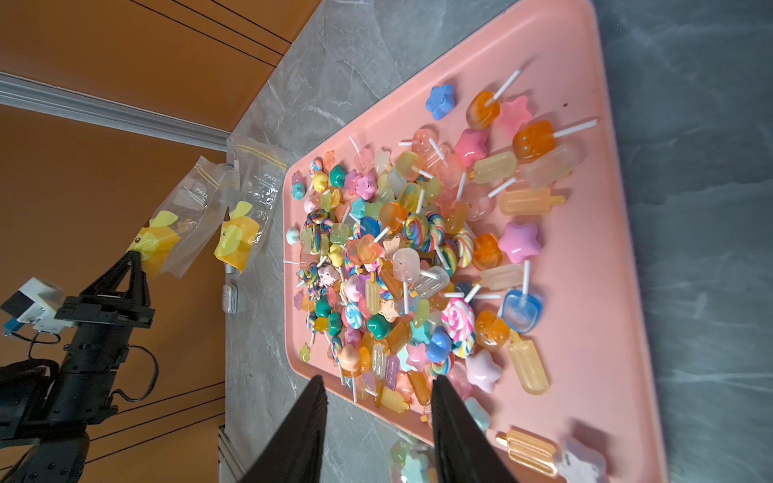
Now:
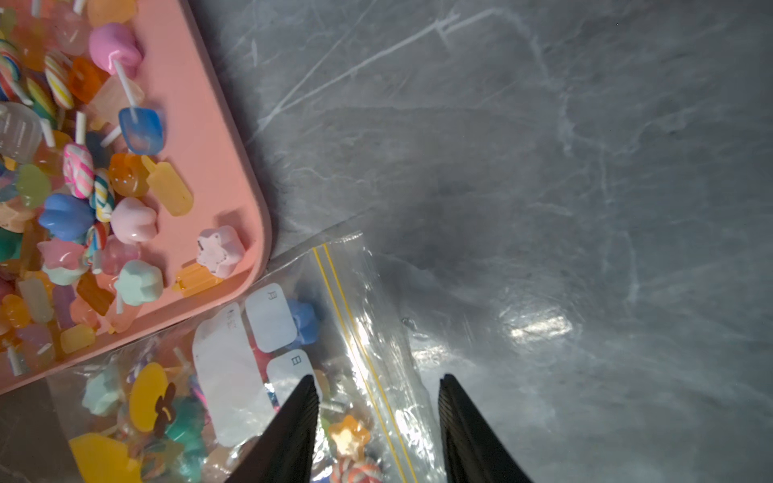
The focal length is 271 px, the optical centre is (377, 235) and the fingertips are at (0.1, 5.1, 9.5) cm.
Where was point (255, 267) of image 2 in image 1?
out of view
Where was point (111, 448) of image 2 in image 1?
out of view
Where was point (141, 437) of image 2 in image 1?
out of view
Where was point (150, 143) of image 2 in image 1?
[522, 319]
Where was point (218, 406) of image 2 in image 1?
out of view
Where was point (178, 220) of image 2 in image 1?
[526, 394]
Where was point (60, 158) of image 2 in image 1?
[446, 303]
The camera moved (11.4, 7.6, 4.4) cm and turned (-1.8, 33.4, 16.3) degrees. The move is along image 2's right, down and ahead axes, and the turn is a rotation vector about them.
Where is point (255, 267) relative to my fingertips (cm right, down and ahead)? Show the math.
Match in image 1: out of view, so can't triangulate
Depth ≈ 13.2 cm
Right of the camera ≈ -6.0 cm
Down from the camera ≈ 1.4 cm
Offset = (right, down, depth) − fingertips = (-6.0, 1.4, 13.2) − (0.1, 5.1, 9.5) = (-6.1, -3.7, 3.7) cm
Between the fingers? no
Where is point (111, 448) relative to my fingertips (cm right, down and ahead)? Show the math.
Match in image 1: out of view, so can't triangulate
Depth ≈ 14.6 cm
Right of the camera ≈ -14.4 cm
Down from the camera ≈ 10.7 cm
Offset = (right, down, depth) − fingertips = (-14.4, 10.7, 14.6) − (0.1, 5.1, 9.5) = (-14.5, 5.6, 5.1) cm
Between the fingers? no
